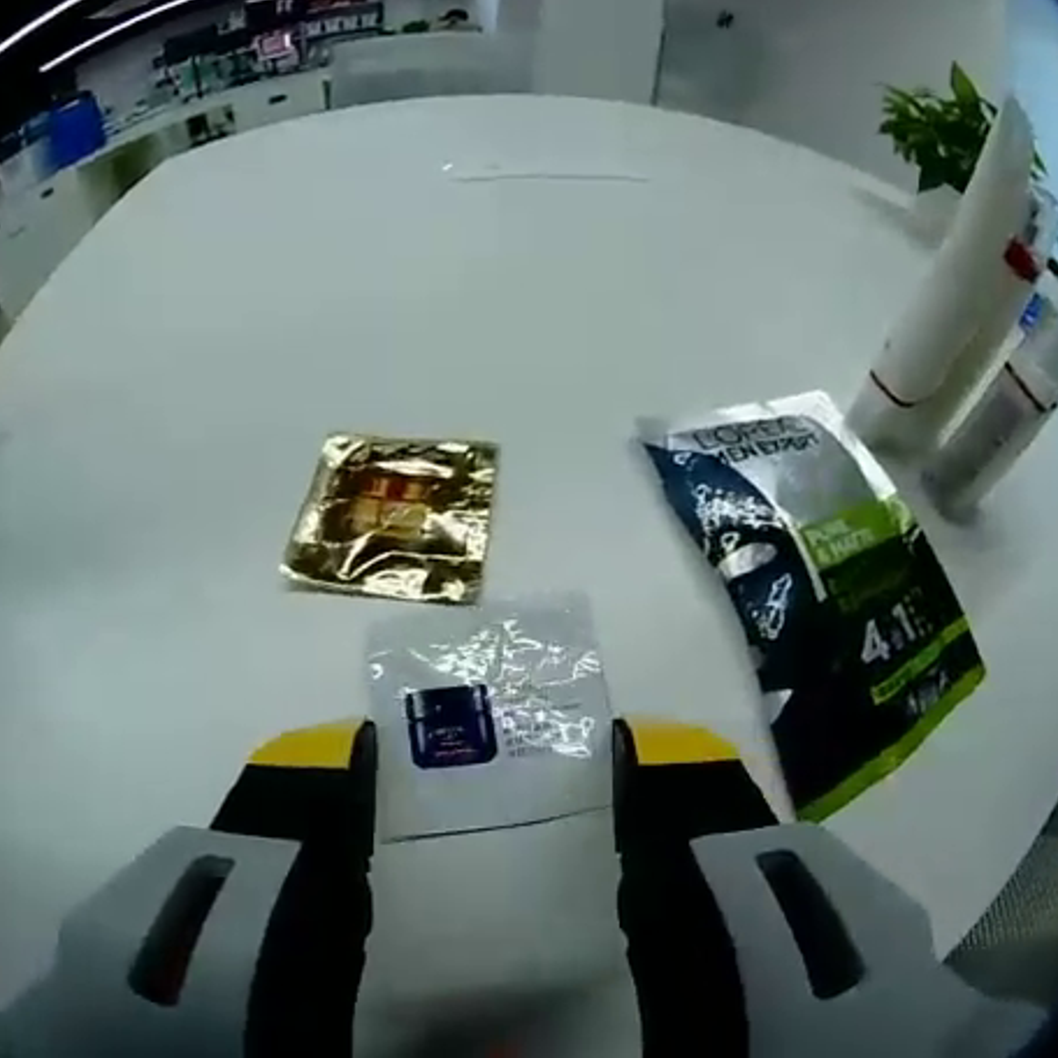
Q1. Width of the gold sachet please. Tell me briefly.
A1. Best guess: 6.6 cm.

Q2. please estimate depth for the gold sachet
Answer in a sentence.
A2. I'd say 16.3 cm.

